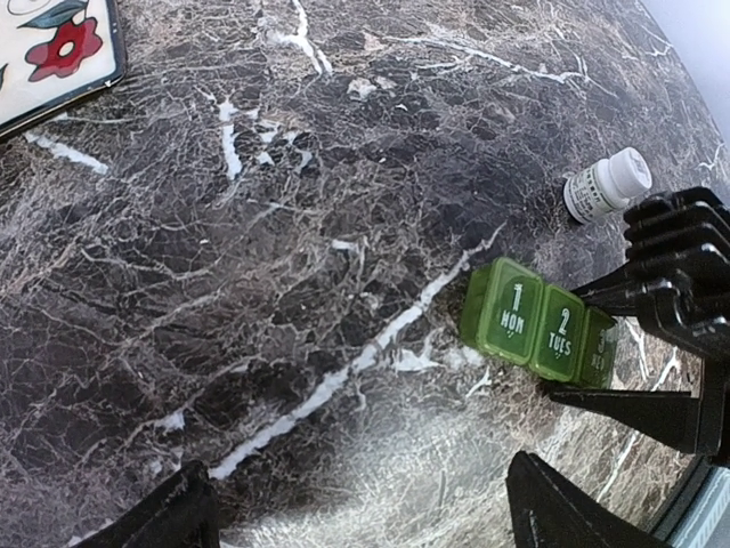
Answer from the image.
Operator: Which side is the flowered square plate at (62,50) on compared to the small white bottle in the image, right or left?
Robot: left
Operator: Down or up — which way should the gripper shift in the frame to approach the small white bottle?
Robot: up
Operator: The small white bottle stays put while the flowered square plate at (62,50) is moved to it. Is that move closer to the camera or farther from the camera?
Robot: farther
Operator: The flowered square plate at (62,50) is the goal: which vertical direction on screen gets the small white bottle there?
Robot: up
